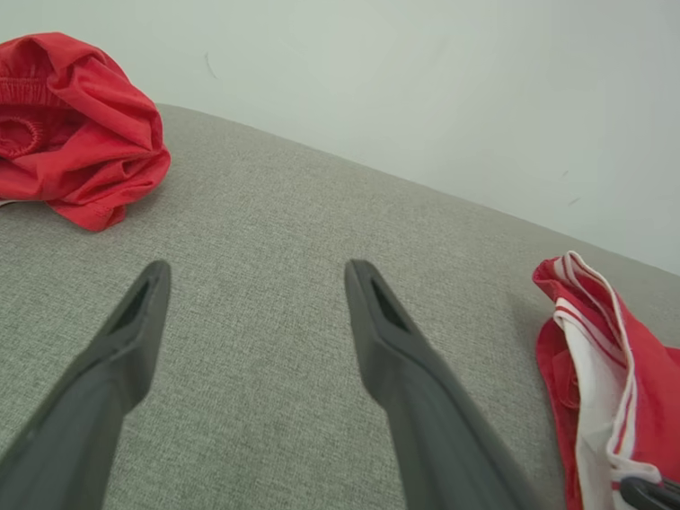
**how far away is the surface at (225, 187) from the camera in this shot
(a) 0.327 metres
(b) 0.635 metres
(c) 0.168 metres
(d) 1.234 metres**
a

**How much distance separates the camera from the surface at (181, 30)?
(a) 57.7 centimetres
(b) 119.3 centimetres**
a

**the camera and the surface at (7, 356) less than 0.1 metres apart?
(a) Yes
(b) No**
b

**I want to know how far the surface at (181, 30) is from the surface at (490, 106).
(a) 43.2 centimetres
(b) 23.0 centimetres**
a

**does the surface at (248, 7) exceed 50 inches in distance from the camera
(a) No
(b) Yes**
a

